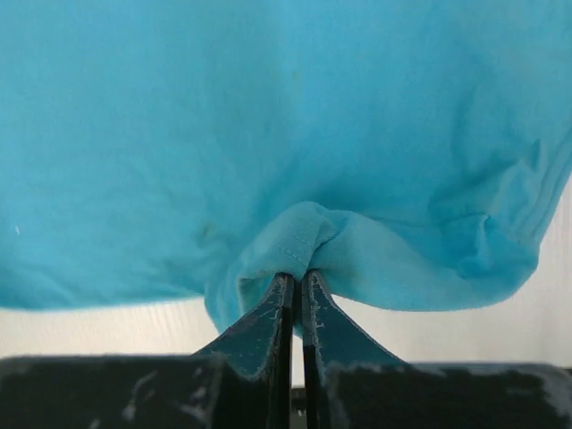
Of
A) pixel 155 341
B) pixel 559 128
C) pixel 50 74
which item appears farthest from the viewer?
pixel 155 341

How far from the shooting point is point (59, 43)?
0.886ft

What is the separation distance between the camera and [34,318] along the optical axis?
32.2 cm

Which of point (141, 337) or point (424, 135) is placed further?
point (141, 337)

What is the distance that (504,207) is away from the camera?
0.775 feet

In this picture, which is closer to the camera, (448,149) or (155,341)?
(448,149)

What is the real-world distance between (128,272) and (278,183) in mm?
126

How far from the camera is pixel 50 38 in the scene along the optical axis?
270 millimetres

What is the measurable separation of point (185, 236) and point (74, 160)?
9.1 cm

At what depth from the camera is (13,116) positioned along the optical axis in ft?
0.94

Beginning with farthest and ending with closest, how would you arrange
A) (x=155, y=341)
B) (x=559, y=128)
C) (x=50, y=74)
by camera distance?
(x=155, y=341), (x=50, y=74), (x=559, y=128)

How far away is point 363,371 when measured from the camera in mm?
33

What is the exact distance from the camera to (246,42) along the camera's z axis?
0.25 meters

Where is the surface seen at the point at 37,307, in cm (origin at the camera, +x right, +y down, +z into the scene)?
(-18.5, 7.0, 31.5)

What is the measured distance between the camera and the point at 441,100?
24.1 centimetres

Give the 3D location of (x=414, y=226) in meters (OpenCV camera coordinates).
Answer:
(0.082, 0.008, 0.256)

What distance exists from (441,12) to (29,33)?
255 mm

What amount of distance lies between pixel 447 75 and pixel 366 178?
7.6cm

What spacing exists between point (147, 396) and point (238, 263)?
0.24 meters

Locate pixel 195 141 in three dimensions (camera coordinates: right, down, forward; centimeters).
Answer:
(-5.8, -4.8, 27.2)

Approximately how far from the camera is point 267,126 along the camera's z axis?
261 mm

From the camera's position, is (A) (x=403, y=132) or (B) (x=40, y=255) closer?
(A) (x=403, y=132)

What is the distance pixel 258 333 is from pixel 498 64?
220mm
